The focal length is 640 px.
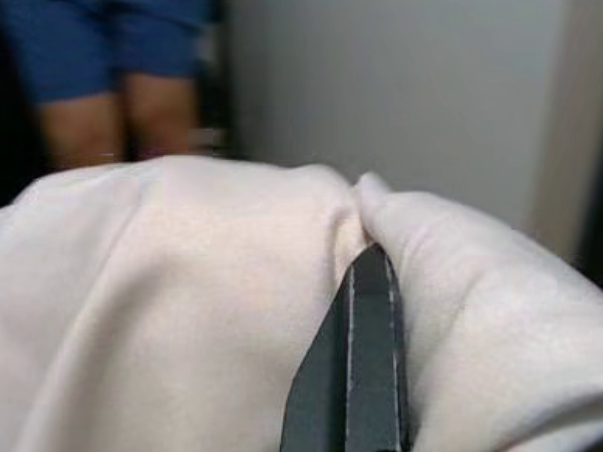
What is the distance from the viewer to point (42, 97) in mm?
1045

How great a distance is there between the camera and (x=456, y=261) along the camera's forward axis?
93 mm

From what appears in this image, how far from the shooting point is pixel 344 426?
72mm

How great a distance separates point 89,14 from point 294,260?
3.414 ft

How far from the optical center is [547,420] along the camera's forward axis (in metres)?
0.062

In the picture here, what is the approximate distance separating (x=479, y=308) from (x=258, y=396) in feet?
0.128

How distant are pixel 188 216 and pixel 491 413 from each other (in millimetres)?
74

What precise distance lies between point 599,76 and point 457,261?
2.658 ft

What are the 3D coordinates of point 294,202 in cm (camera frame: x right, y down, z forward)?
(-0.1, -0.5, 12.6)

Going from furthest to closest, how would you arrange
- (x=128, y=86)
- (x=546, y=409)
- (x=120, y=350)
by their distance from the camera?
1. (x=128, y=86)
2. (x=120, y=350)
3. (x=546, y=409)

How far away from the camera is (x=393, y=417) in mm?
70

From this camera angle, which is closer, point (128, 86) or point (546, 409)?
point (546, 409)

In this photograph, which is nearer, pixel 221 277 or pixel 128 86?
pixel 221 277

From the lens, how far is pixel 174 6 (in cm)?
107.1

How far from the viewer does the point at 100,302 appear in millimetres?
109

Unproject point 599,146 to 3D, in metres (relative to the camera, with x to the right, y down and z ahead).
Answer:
(0.416, -0.110, 0.846)

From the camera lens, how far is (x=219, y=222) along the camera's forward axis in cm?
12.2

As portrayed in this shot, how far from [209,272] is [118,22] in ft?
3.438

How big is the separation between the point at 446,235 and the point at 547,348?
3.5cm

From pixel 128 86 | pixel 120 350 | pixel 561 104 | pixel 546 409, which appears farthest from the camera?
pixel 128 86

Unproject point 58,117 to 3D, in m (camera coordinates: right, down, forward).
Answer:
(-0.388, -0.176, 1.054)

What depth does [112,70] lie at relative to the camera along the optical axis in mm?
1092

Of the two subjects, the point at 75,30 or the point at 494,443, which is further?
the point at 75,30
